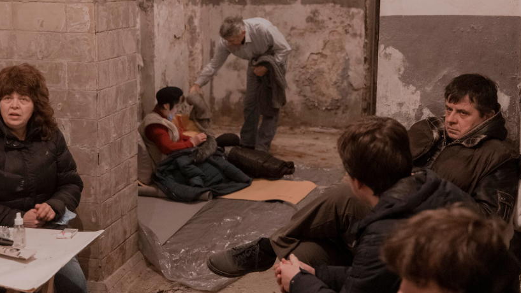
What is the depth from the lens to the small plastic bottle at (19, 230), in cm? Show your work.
Edge pixels: (18, 212), (18, 248)
Real size across the line of sight ≈ 15.6 cm
Size in pixels = 248 - 212 = 36 px
Focal length ≈ 720 px
Depth = focal length · real size / size in pixels = 720 · 15.6 / 36 = 312.0 cm
